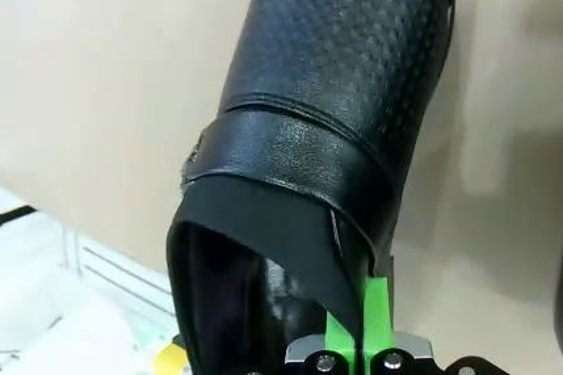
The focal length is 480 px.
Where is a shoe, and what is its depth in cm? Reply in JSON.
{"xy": [281, 231], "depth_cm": 11.8}
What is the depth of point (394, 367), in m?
0.103
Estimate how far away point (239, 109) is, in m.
0.136
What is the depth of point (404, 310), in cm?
26.3
